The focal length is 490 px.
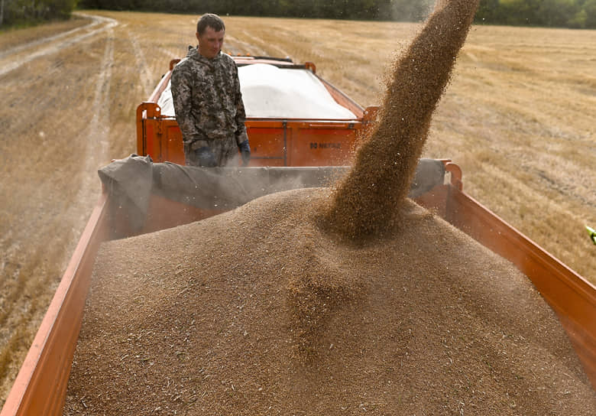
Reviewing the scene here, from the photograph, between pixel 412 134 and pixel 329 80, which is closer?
pixel 412 134

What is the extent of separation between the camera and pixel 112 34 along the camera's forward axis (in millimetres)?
20922

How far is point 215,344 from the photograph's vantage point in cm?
201

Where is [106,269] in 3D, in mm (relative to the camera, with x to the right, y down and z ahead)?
(-983, 316, 2516)

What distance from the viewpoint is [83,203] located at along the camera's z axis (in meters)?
5.36

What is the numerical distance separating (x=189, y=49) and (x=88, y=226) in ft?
5.55

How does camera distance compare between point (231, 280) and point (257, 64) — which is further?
point (257, 64)

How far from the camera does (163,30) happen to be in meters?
21.3

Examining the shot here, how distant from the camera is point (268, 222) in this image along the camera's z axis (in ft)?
8.55

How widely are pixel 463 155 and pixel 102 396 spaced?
6.56 meters

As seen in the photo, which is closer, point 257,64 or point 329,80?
point 257,64

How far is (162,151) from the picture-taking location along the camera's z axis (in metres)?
4.02

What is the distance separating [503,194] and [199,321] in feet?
15.9

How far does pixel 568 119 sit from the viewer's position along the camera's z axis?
9562mm

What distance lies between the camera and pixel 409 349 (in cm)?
199

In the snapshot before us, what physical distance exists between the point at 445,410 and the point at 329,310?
58 centimetres

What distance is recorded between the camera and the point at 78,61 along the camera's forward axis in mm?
15266

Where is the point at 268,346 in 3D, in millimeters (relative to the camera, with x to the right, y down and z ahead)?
(-118, 555, 1960)

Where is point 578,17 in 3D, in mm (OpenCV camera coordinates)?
(11431, -7730, 19938)

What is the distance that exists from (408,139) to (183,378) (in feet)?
5.52

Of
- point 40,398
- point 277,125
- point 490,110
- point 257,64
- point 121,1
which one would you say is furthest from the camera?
point 121,1

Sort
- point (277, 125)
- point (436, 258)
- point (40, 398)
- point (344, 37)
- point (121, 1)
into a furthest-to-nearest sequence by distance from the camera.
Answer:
point (121, 1) > point (344, 37) > point (277, 125) > point (436, 258) > point (40, 398)

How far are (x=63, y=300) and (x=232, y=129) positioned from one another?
2.08 meters
